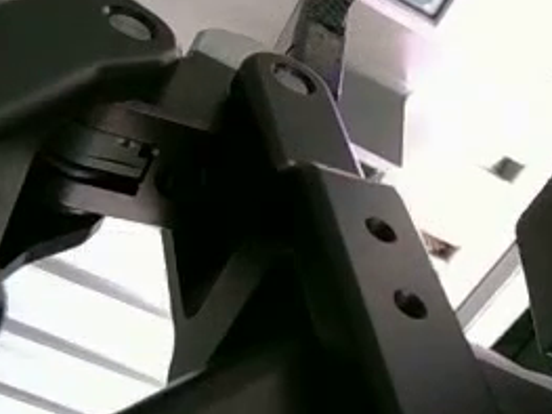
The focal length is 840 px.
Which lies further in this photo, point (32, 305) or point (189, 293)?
point (32, 305)

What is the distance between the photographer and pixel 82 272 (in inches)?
12.56

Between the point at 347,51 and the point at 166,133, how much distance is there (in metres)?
0.144

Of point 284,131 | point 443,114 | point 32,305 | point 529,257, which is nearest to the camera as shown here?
point 284,131

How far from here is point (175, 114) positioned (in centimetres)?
11.0

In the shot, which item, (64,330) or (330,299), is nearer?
(330,299)

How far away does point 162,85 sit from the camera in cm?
11.2

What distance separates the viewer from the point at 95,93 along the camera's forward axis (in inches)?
3.96

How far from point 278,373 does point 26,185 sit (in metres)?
0.042

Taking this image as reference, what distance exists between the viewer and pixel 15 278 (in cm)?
32.6

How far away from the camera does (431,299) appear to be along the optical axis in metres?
0.086

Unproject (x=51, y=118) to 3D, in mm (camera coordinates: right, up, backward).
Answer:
(-24, 9, -95)

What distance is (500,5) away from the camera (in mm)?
232

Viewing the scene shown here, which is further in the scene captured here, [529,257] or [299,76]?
[529,257]

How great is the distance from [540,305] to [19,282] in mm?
233

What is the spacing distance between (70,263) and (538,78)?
17.9 cm

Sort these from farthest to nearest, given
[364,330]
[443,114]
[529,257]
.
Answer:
[443,114] → [529,257] → [364,330]

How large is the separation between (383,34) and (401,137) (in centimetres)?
3.2

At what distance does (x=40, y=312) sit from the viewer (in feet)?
1.097

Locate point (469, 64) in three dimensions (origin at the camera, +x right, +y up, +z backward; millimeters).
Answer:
(57, 42, -242)

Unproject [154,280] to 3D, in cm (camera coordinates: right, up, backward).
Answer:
(-4.4, -2.8, -31.6)

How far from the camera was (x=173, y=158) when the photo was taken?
0.362ft

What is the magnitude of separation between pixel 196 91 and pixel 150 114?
0.037 feet
